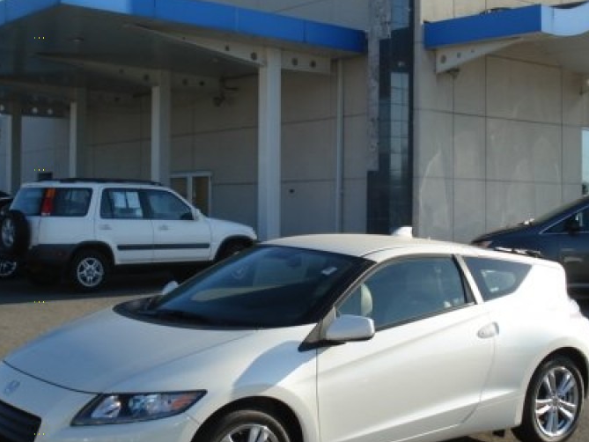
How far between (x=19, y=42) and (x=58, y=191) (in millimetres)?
5624

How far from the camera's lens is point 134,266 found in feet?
45.6

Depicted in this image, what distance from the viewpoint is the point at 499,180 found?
18768mm

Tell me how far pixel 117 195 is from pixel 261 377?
9.85m

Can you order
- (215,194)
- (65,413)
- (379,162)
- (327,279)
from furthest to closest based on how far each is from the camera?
(215,194) > (379,162) > (327,279) > (65,413)

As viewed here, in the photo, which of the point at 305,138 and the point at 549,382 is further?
the point at 305,138

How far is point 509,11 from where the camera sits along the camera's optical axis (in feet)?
51.5

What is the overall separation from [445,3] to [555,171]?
5.09 meters

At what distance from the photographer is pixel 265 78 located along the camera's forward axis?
1723cm

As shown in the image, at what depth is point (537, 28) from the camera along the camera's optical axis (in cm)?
1529

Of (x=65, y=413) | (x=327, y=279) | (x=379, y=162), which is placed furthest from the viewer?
(x=379, y=162)

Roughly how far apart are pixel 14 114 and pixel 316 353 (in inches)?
962

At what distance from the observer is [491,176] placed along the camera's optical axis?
60.9ft

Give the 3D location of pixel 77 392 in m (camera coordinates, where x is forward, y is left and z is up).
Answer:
(4.28, 1.08, -0.85)

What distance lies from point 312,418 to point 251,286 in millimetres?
1185

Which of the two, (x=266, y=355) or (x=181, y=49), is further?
(x=181, y=49)

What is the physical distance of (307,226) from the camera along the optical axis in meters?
18.9

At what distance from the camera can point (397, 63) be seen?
17.1m

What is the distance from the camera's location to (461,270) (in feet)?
18.5

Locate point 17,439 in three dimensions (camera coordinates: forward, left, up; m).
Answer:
(4.36, 1.40, -1.10)

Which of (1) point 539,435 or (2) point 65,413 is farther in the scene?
(1) point 539,435

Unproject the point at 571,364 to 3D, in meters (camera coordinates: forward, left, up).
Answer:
(6.00, -1.95, -1.01)

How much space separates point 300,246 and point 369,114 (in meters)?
11.8
